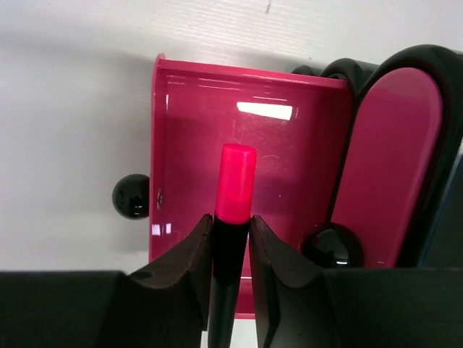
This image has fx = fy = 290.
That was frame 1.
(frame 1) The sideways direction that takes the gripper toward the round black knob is left.
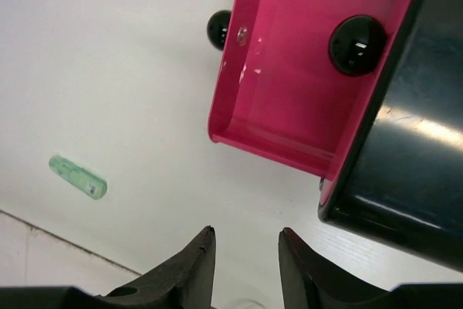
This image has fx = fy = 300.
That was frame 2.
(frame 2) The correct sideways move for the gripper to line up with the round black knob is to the right.
